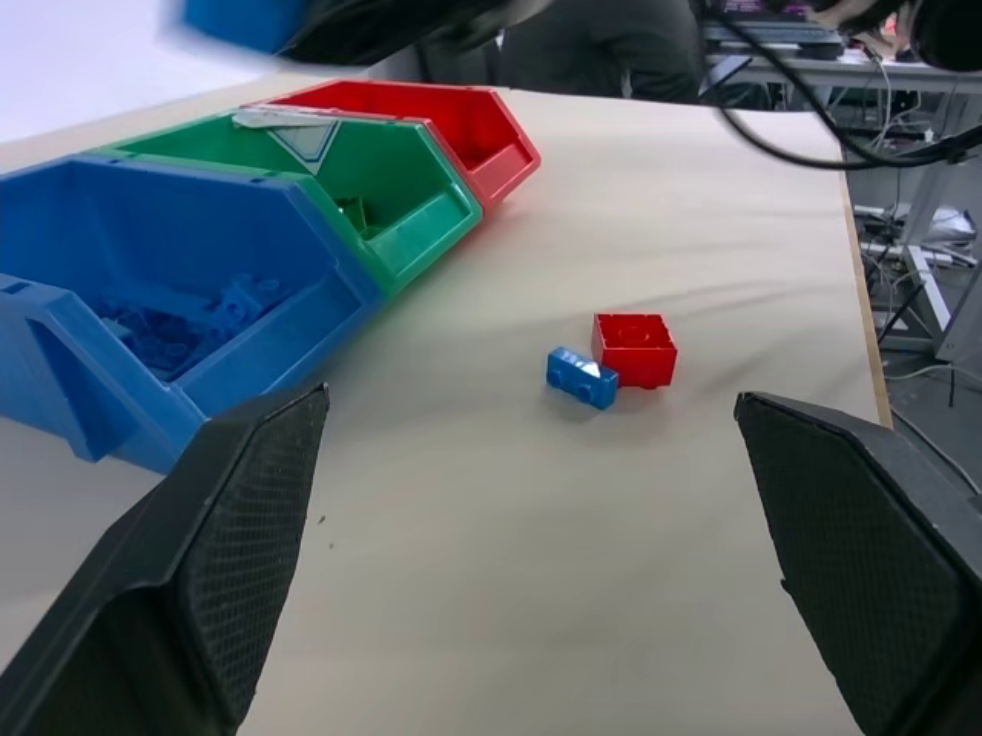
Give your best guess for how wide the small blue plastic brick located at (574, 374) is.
around 0.017 m
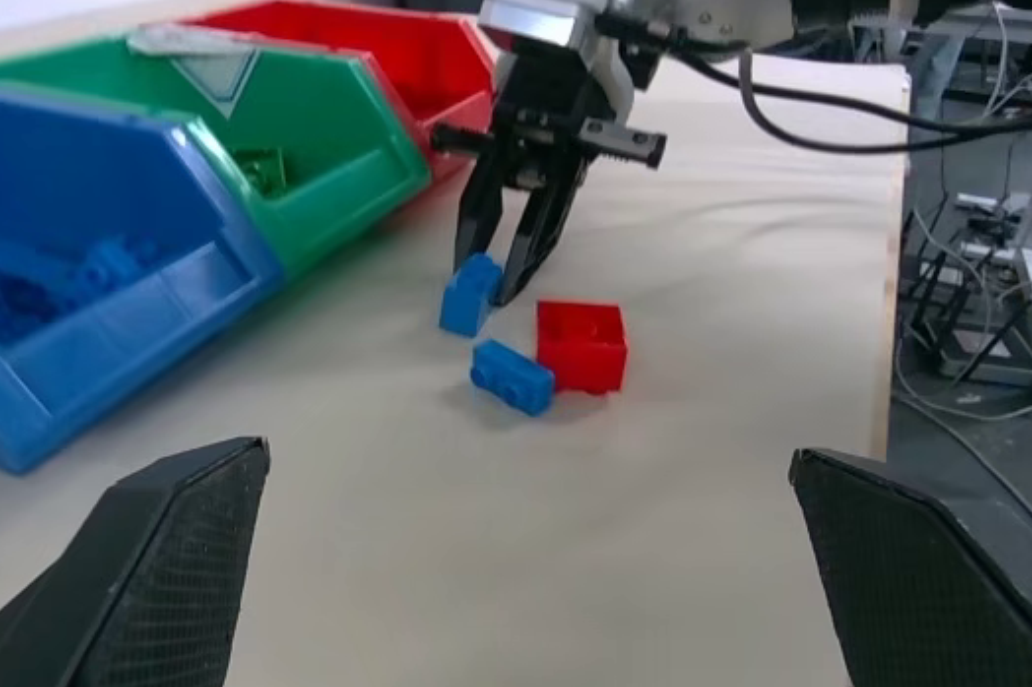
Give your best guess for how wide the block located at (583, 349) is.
around 0.030 m
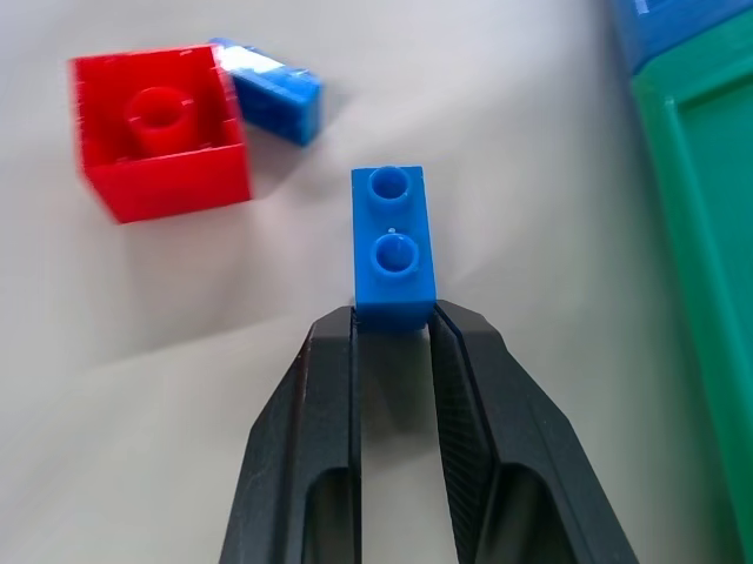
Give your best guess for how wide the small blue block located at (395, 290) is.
around 0.016 m
